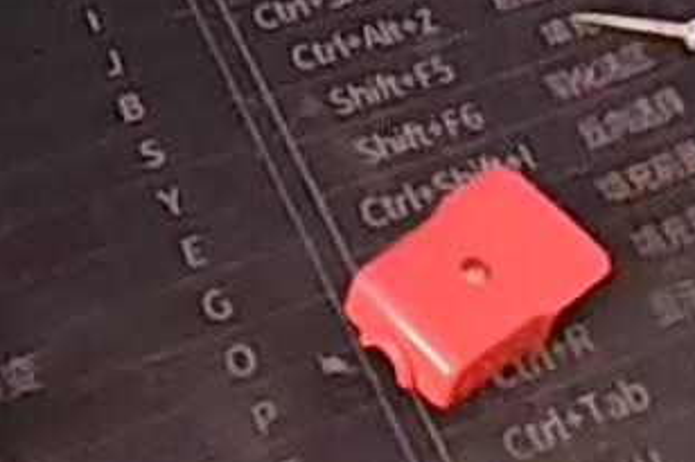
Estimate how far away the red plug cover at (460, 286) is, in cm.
27.8
